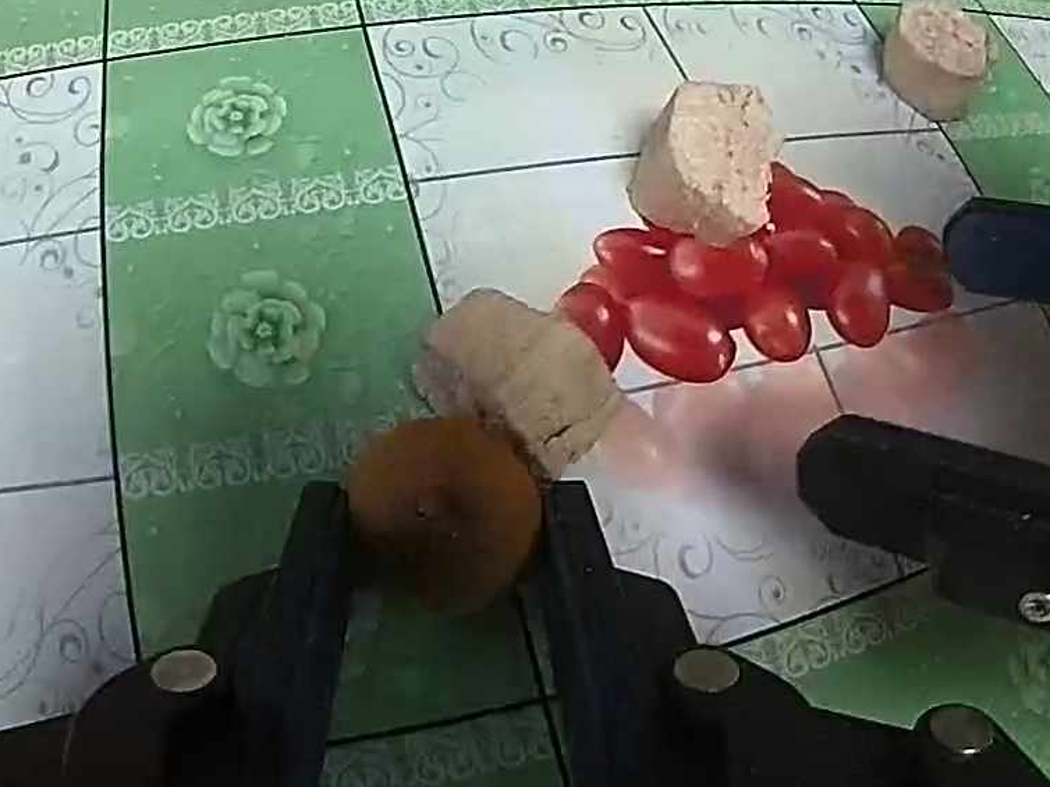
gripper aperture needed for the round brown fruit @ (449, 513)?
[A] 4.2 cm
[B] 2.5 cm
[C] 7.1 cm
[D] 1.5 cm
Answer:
B
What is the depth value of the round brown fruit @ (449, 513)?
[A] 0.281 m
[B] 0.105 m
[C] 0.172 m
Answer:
B
